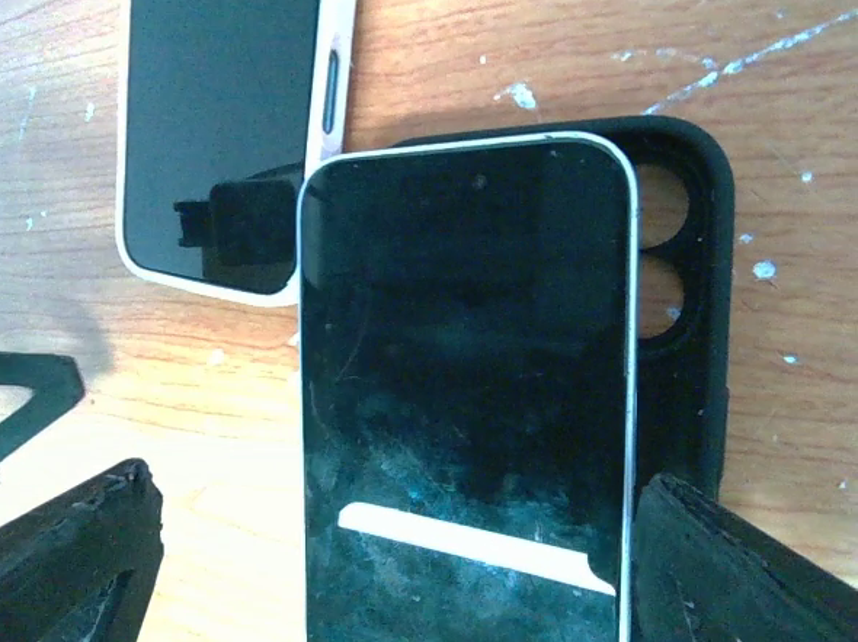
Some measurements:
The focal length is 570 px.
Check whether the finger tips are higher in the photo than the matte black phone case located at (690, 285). No
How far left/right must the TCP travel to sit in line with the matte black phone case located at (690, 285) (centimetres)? Right by 5.5 centimeters
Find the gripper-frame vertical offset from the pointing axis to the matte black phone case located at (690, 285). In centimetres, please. Up by 2.5 centimeters
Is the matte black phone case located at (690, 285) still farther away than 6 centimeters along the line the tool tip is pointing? No
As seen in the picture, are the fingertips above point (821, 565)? Yes
